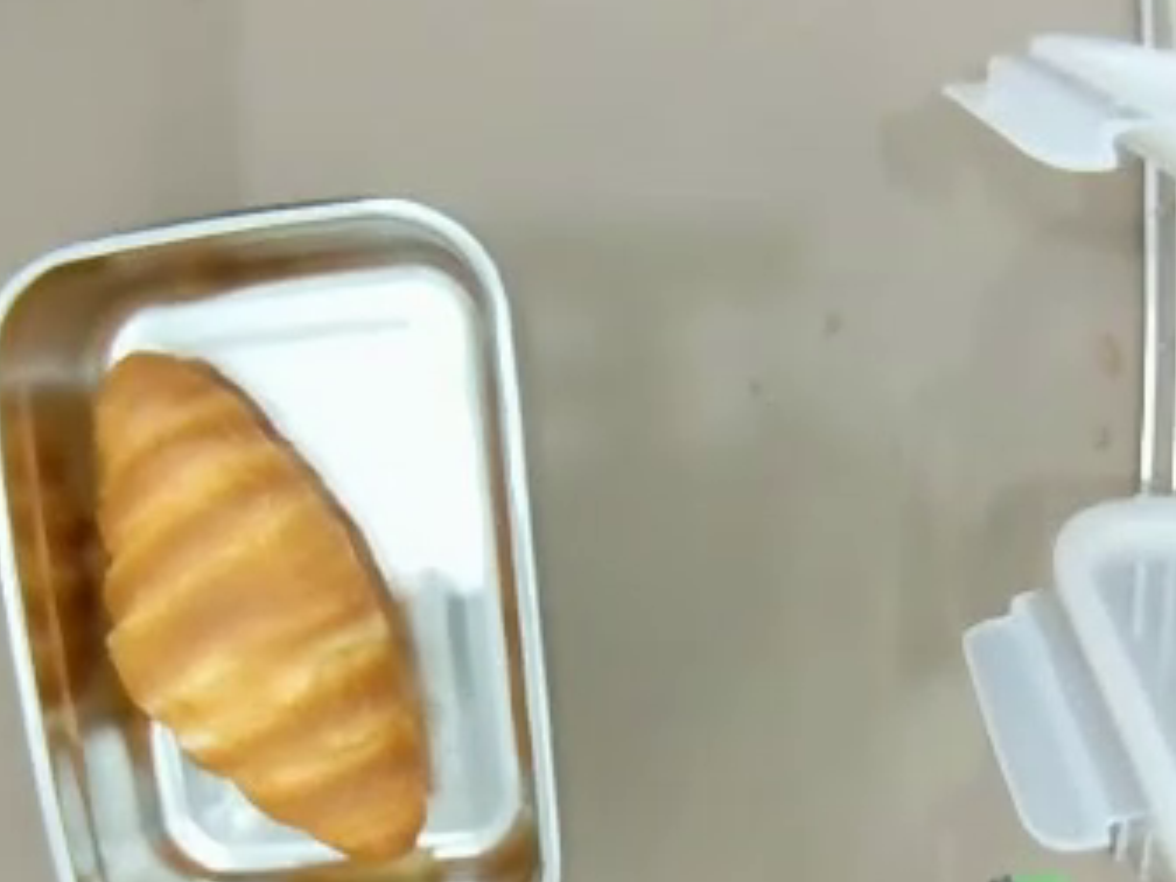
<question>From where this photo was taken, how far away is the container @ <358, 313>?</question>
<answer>The camera is 12.6 inches from the container @ <358, 313>.</answer>
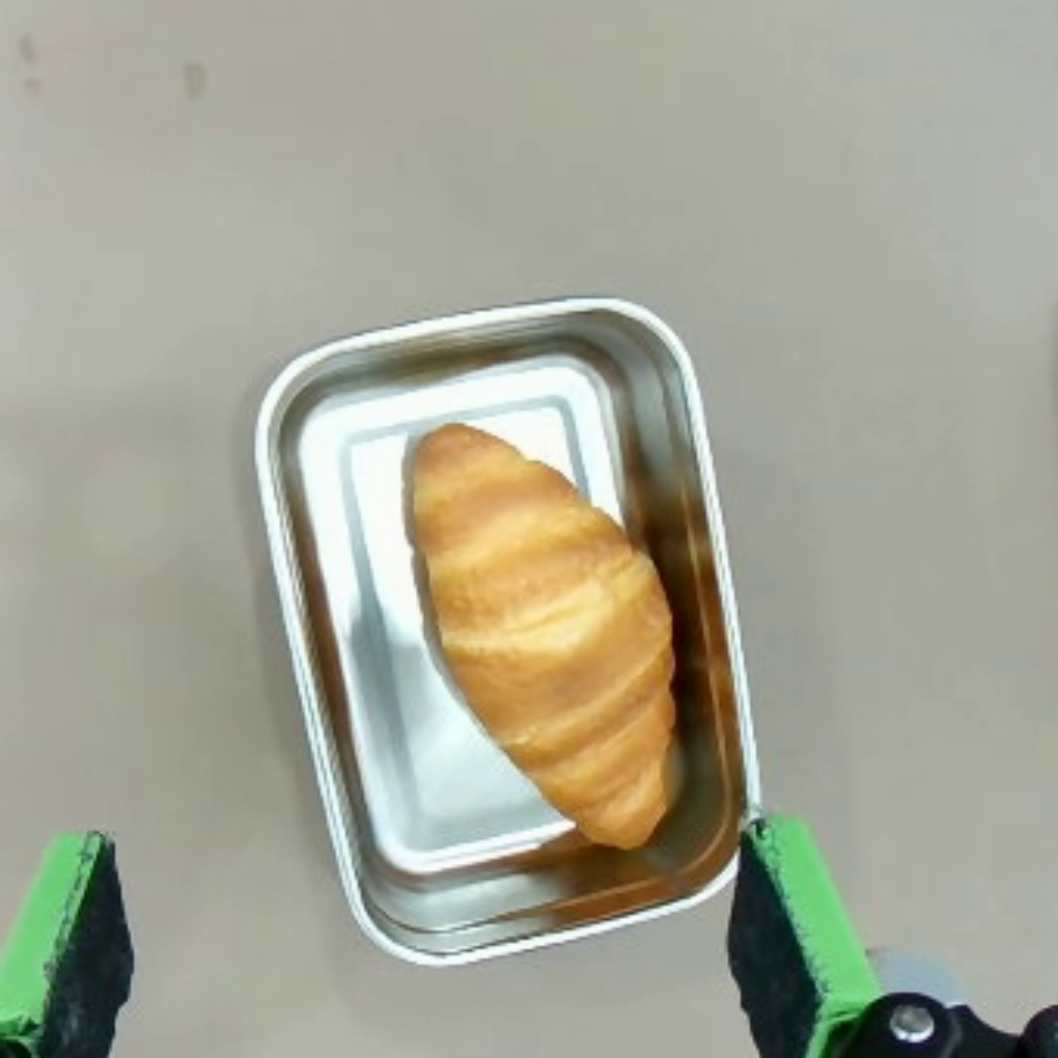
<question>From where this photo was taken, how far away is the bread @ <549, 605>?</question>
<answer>The camera is 12.6 inches from the bread @ <549, 605>.</answer>
